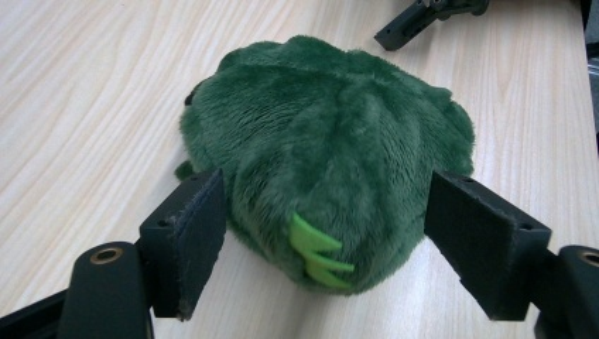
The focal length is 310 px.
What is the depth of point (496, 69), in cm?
24.3
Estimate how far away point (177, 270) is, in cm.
6.8
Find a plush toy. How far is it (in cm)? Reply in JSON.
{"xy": [325, 140], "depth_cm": 12.9}
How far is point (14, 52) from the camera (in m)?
0.237
